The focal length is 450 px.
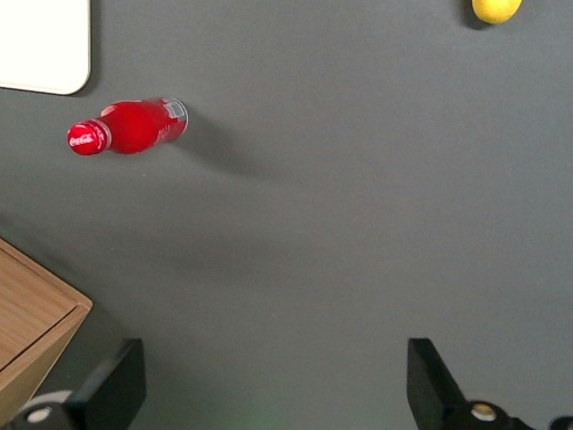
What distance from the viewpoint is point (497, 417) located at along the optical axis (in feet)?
0.30

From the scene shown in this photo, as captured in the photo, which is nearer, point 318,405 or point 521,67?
point 521,67

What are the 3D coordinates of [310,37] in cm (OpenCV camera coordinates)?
(2.7, -19.8, 48.8)

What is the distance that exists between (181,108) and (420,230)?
321 millimetres

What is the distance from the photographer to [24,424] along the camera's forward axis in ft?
0.32

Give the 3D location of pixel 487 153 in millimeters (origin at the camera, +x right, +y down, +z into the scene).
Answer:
(234, -72, 509)

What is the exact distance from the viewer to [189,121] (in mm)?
529

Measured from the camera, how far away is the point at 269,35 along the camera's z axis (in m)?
0.49

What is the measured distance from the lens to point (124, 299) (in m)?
0.61

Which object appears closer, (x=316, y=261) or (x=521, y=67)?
(x=521, y=67)

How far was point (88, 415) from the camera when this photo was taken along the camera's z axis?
0.11m

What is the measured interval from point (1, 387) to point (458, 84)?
568mm

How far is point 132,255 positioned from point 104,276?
51 mm

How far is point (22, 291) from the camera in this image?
55.0 centimetres

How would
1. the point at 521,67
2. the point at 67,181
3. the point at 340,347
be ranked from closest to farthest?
the point at 521,67 → the point at 67,181 → the point at 340,347

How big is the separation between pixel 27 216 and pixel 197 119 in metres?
0.26

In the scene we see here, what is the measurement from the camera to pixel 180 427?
2.172 feet

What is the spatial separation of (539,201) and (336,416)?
15.52 inches

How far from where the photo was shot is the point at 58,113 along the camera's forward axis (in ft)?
1.77

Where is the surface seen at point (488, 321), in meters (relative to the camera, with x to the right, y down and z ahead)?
(0.260, 0.137, 0.572)

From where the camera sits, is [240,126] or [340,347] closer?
[240,126]

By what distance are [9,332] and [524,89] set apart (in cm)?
62.8

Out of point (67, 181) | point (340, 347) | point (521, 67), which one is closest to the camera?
point (521, 67)
